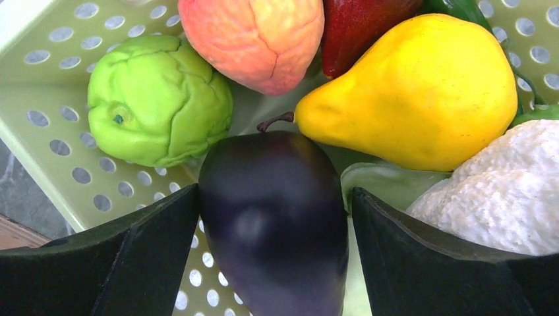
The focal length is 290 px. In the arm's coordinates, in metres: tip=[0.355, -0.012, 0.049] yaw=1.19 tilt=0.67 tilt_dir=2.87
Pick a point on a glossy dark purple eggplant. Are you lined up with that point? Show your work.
Glossy dark purple eggplant: pixel (270, 218)
Going straight down, the gripper lands at: (273, 192)
Gap right in the picture ≈ 0.003 m
Gap up in the picture ≈ 0.001 m
Picture right, in the arm's axes = (cos(yaw), sin(yaw)) = (cos(1.19), sin(1.19)) = (0.372, 0.928)
Picture up, in the arm's axes = (-sin(yaw), cos(yaw)) = (-0.928, 0.372)
Move = gap right × picture right + gap up × picture up = 0.003 × (0.372, 0.928) + 0.001 × (-0.928, 0.372) = (0.000, 0.003) m
New position = tip + move = (0.355, -0.012) + (0.000, 0.003) = (0.355, -0.009) m
Distance to move = √(0.000² + 0.003²) = 0.003 m
Lined up (within 0.02 m)? 0.003 < 0.02, so yes
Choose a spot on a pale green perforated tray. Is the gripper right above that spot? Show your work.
Pale green perforated tray: pixel (72, 178)
Going straight down, the gripper lands at: (273, 192)
Gap right in the picture ≈ -0.078 m
Gap up in the picture ≈ 0.017 m
Picture right, in the arm's axes = (cos(yaw), sin(yaw)) = (cos(1.19), sin(1.19)) = (0.372, 0.928)
Picture up, in the arm's axes = (-sin(yaw), cos(yaw)) = (-0.928, 0.372)
Move = gap right × picture right + gap up × picture up = -0.078 × (0.372, 0.928) + 0.017 × (-0.928, 0.372) = (-0.045, -0.066) m
New position = tip + move = (0.355, -0.012) + (-0.045, -0.066) = (0.310, -0.078) m
Distance to move = √((-0.045)² + (-0.066)²) = 0.080 m
Lined up (within 0.02 m)? 0.080 ≥ 0.02, so no
